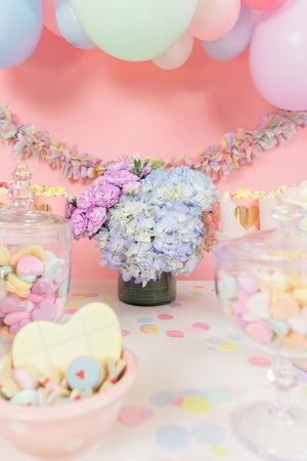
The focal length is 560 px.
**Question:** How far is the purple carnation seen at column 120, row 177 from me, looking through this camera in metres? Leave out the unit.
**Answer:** 1.021

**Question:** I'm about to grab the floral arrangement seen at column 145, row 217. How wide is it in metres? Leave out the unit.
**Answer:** 0.260

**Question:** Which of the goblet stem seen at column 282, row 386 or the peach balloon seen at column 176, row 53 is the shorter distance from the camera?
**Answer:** goblet stem

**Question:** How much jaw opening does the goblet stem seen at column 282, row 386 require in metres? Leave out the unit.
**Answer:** 0.027

